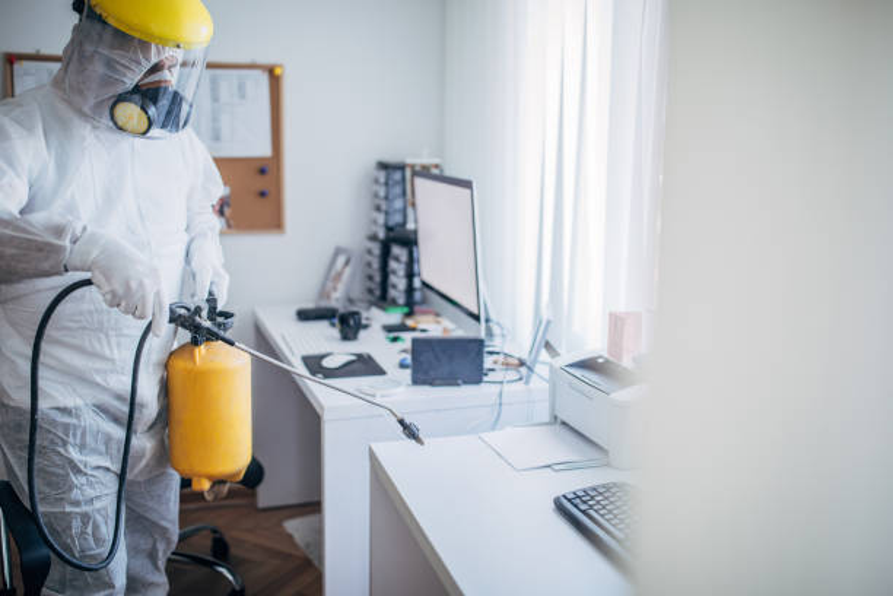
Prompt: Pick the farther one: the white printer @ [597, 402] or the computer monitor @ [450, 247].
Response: the computer monitor

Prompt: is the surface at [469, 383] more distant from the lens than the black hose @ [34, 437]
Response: yes

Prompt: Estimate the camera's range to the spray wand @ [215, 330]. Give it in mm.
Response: approx. 2182 millimetres

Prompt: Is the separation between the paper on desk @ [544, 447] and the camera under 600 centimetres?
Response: yes

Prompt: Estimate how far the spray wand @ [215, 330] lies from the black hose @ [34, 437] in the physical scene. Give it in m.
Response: approx. 0.378 metres

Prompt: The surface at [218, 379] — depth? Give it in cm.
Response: approx. 223.6 centimetres

